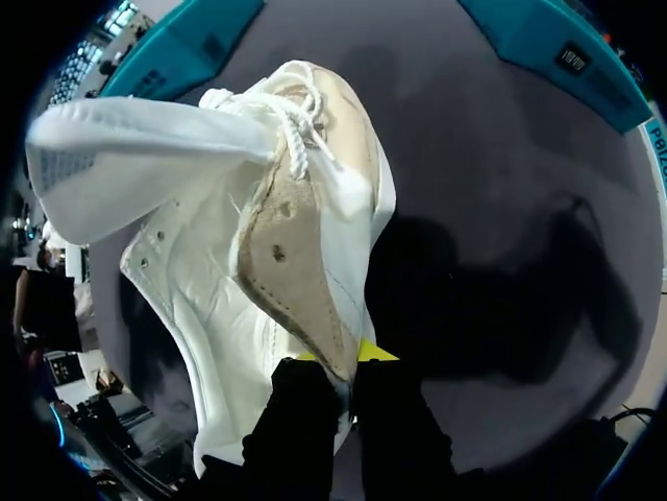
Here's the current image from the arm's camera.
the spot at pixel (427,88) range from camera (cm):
16.2
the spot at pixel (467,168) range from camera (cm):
15.8
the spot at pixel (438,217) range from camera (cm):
16.3
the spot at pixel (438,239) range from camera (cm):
16.4
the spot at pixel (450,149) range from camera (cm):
16.0
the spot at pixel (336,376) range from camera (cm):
7.7
